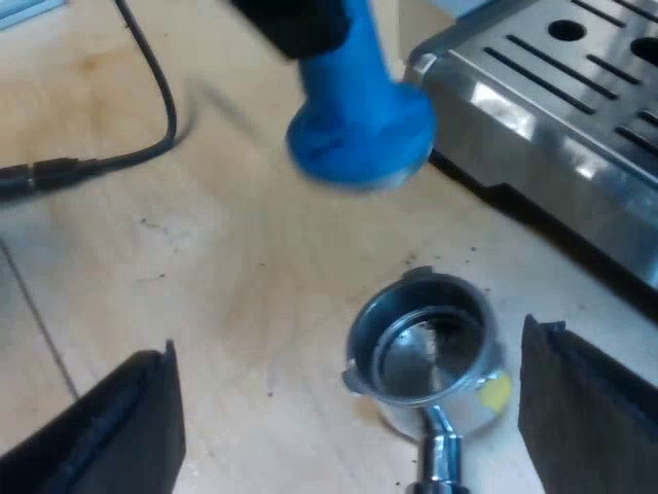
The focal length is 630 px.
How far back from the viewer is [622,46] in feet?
1.01

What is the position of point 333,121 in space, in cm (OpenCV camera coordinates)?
(-0.1, -4.3, 20.0)

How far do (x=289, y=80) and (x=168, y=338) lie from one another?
7.82 inches

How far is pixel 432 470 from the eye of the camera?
22.9 centimetres

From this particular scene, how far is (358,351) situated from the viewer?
0.25 metres

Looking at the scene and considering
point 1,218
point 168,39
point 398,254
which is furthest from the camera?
point 168,39

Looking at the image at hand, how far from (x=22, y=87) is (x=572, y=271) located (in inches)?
14.81

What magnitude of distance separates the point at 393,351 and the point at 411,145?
0.322ft

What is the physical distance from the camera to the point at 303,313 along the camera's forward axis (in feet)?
0.97

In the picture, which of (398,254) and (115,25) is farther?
(115,25)

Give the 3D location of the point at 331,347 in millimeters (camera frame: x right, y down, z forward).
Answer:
(-3, 41, 284)

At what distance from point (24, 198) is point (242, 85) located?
0.15 meters

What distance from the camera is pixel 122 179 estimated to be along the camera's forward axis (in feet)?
1.21

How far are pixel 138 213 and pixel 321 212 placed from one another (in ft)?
0.34

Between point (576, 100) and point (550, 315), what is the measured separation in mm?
98

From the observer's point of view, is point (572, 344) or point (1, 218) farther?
point (1, 218)

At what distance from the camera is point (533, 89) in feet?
0.96

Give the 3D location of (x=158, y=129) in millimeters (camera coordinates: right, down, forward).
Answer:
(-112, -80, 393)

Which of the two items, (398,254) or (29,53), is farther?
(29,53)

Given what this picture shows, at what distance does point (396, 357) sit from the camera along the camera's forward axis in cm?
26.4

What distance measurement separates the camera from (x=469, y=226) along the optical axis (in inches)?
12.62

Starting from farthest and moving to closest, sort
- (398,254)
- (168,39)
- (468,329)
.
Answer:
(168,39) → (398,254) → (468,329)

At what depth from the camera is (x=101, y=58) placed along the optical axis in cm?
44.8
